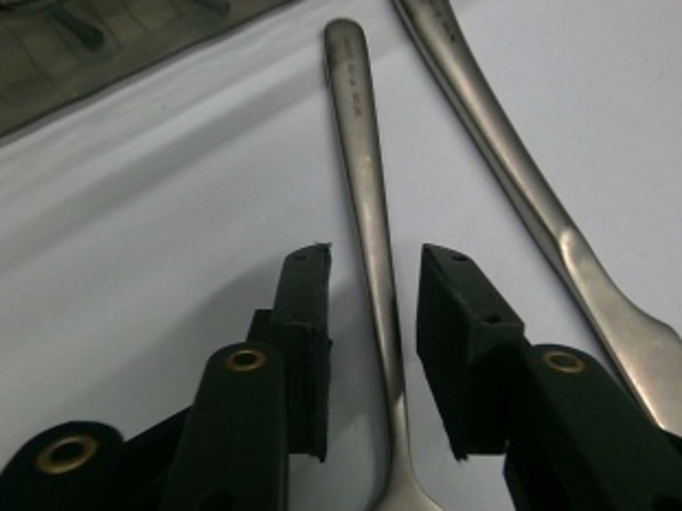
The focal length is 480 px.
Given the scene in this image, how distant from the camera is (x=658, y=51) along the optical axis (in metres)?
0.167

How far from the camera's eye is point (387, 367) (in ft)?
0.341

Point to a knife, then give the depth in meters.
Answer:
(527, 198), 0.134 meters

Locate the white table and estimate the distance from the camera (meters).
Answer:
[86,264], 0.115 meters

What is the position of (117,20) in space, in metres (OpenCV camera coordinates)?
(-0.064, -0.067, 0.133)

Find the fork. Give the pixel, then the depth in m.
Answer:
(365,156), 0.134 m

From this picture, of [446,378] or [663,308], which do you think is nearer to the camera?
[446,378]

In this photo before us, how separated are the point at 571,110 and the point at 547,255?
0.053 m

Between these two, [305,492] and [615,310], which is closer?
[305,492]

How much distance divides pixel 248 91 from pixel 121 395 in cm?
8.9

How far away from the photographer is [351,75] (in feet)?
0.469

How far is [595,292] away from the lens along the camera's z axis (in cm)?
12.9

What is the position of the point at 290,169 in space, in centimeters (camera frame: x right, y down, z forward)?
(-1.4, -2.4, 13.1)

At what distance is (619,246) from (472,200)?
4.4 centimetres

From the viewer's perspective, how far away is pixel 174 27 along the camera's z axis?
5.17 inches

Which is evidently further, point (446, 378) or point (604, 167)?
point (604, 167)

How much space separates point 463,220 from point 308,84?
6.1 cm

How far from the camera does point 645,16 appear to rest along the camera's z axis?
173 millimetres

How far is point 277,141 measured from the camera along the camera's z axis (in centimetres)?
13.4

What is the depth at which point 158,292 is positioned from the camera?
11.5 centimetres

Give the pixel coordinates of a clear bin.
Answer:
(1, 80)
